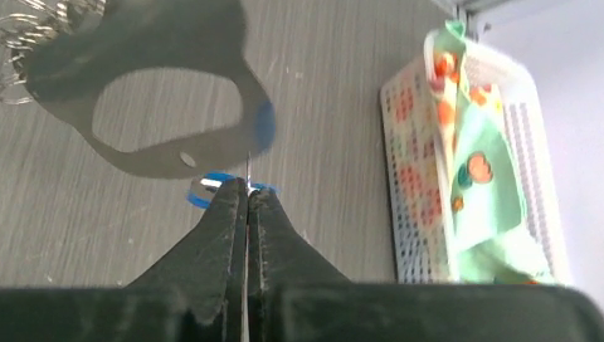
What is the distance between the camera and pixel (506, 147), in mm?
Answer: 585 millimeters
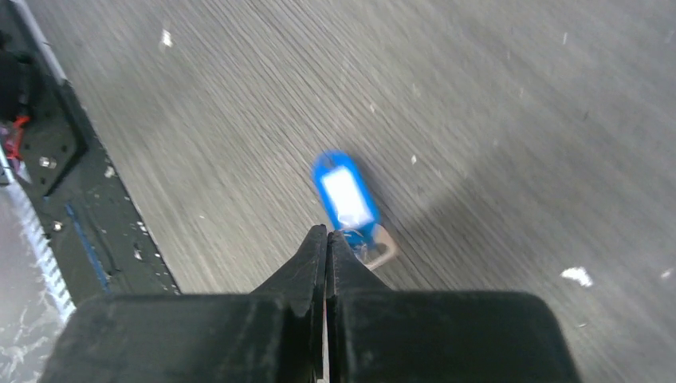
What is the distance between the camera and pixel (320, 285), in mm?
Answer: 87 millimeters
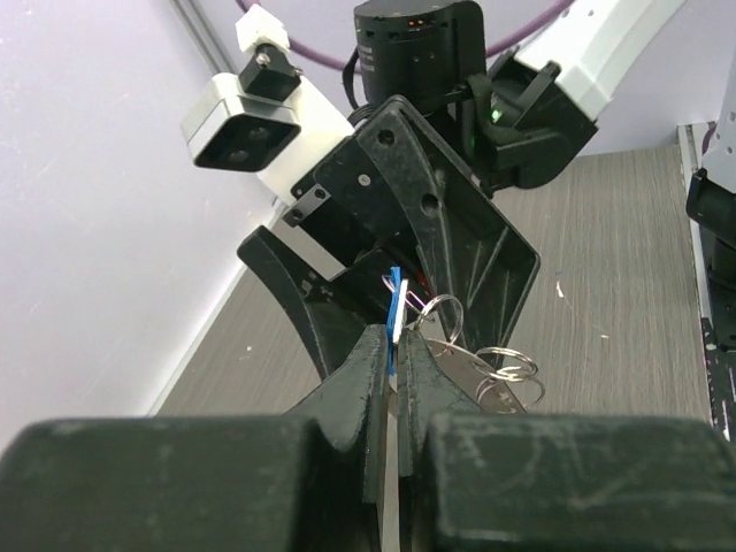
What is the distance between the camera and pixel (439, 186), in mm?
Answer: 206 millimeters
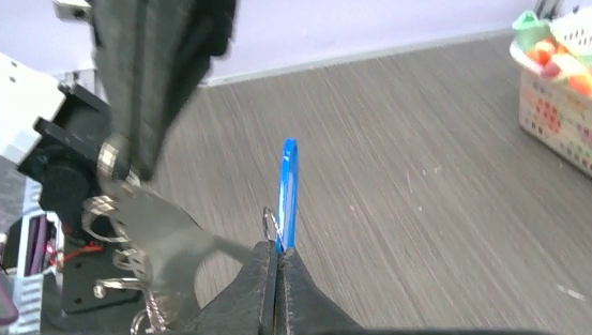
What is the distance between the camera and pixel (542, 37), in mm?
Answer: 500 millimeters
